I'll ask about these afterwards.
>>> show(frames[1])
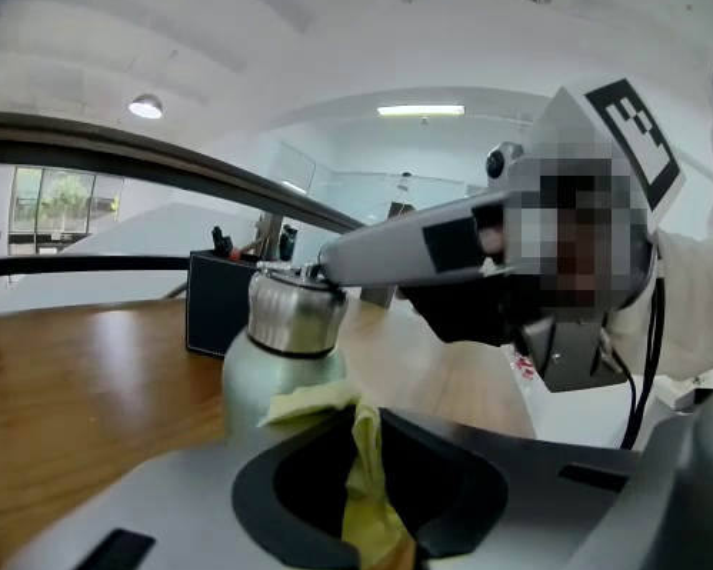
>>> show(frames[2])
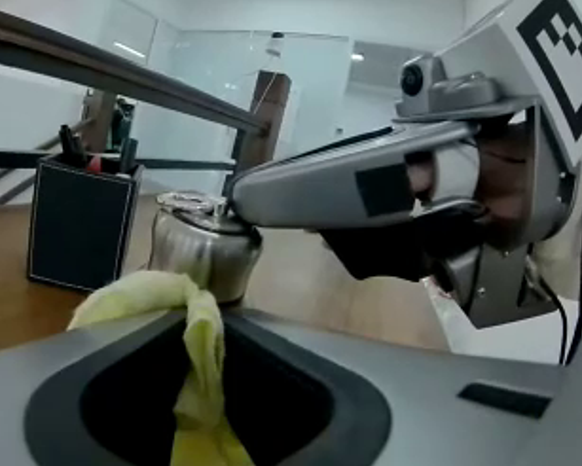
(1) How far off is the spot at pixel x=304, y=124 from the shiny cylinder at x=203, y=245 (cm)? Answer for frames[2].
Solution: 340.4
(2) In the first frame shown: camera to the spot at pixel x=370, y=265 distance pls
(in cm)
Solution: 9.9
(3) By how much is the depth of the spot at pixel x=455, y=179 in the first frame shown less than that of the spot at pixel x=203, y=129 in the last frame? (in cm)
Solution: 50.5
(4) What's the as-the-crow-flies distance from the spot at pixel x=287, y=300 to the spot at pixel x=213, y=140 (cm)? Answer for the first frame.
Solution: 458.6
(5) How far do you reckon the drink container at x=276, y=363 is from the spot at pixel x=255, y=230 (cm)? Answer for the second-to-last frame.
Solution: 248.6
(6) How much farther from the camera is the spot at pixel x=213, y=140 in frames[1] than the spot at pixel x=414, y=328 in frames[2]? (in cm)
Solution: 265.4
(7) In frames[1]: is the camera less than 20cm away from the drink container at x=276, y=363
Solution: Yes
